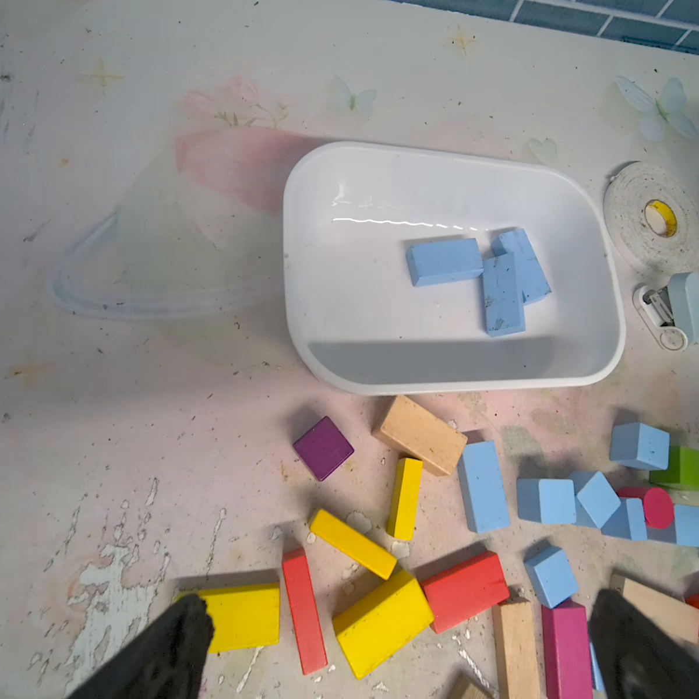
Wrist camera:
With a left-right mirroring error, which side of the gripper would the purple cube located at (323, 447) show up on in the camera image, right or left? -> Right.
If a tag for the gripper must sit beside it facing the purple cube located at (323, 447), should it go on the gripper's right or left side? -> Left.
